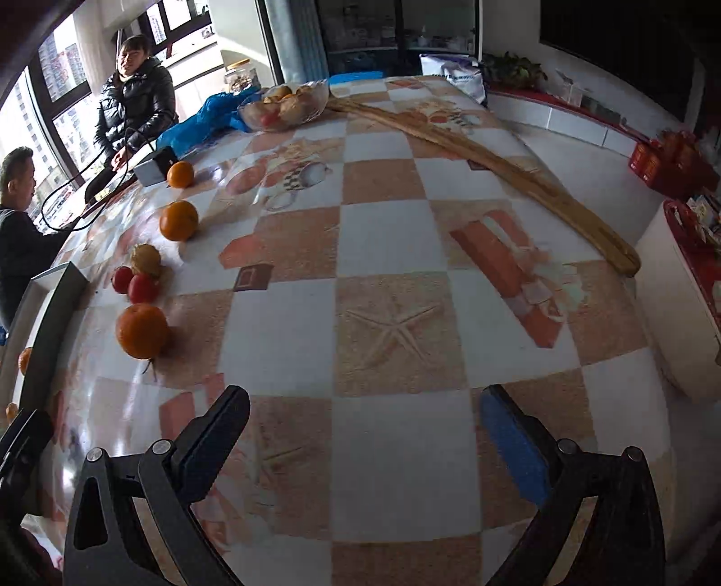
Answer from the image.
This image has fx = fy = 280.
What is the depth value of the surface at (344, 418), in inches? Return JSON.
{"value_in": 4.4}
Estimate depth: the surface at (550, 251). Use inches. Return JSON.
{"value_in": 5.7}
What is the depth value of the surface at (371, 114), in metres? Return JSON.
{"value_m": 0.272}
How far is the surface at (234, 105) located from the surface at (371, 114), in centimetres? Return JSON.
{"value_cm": 22.9}
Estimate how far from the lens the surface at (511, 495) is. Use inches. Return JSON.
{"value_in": 3.3}
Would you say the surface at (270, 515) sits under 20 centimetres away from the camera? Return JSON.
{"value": true}
